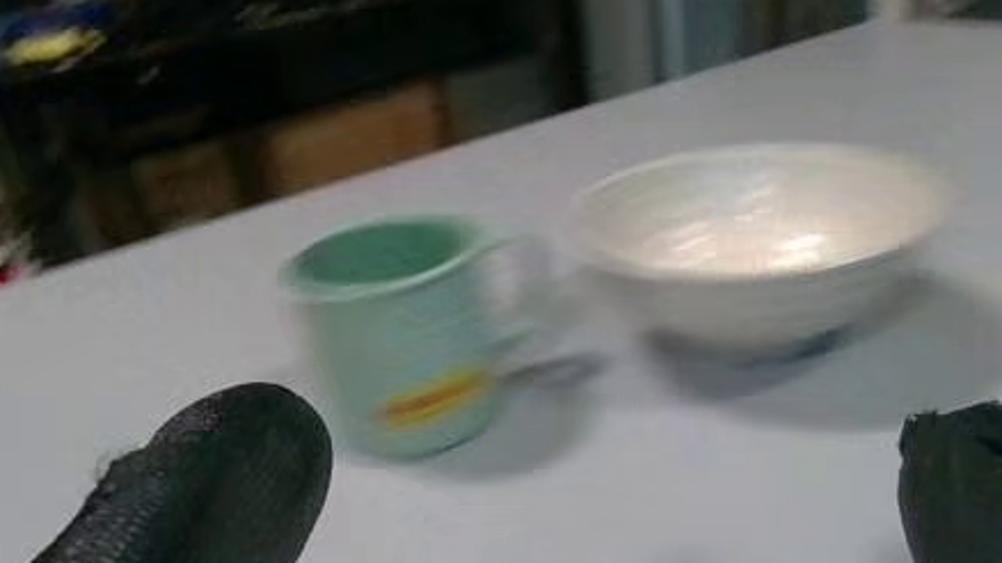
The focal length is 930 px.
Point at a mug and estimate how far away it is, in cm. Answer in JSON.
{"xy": [401, 330], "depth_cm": 33.8}
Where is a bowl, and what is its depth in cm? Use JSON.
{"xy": [762, 241], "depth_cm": 45.0}
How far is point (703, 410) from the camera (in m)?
0.372
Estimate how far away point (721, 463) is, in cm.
34.1
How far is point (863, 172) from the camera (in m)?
0.430
